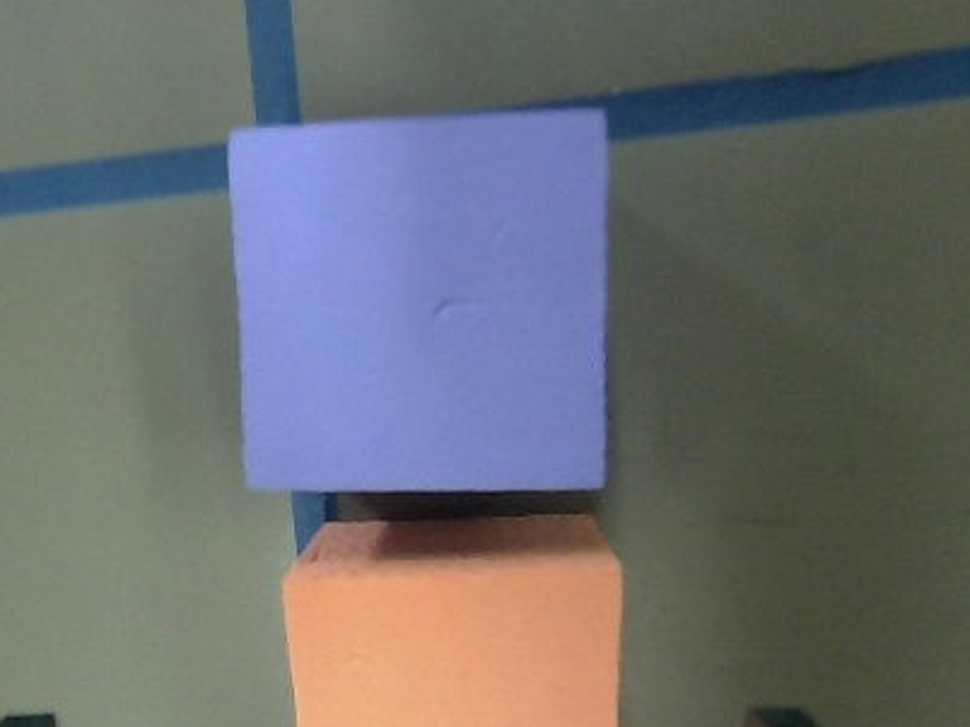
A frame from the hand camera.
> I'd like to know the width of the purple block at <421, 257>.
57 millimeters.
